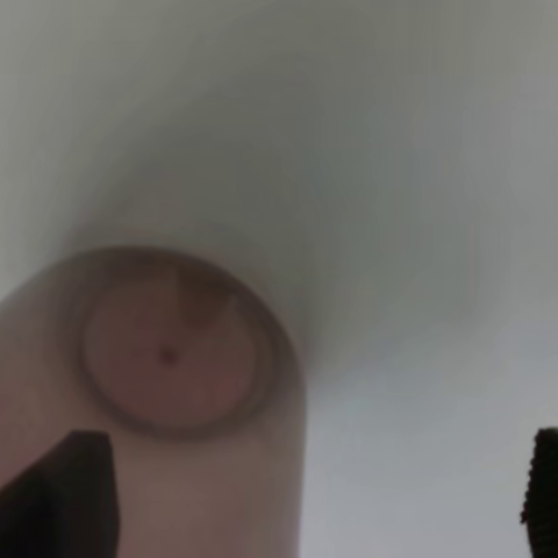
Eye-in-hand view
(1) Report fingertip-to-cup at pixel x=173, y=355 range.
A: 0.019 metres B: 0.029 metres C: 0.012 metres D: 0.047 metres
Solution: D
